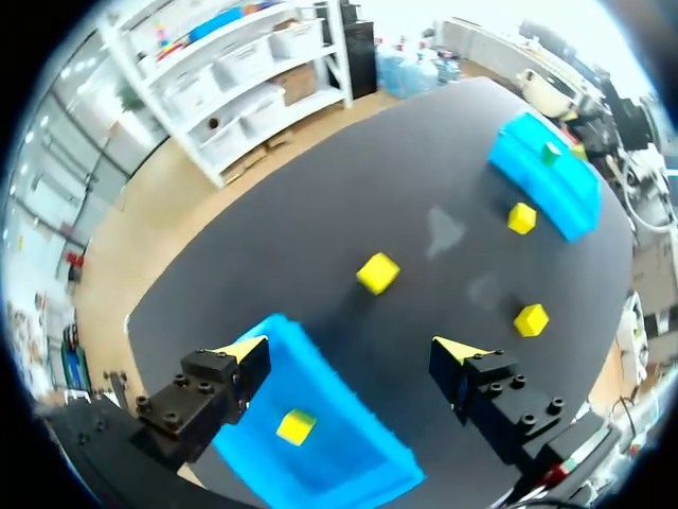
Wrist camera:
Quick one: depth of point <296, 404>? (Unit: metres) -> Estimated at 0.222 metres.
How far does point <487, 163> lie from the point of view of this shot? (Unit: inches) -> The camera is 12.2 inches from point <487, 163>.
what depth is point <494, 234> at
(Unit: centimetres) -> Depth: 26.9 centimetres.
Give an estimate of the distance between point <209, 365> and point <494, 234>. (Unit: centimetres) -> Straight line: 33.7 centimetres.
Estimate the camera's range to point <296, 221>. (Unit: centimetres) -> 30.4 centimetres from the camera.
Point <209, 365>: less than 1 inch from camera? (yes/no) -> No.
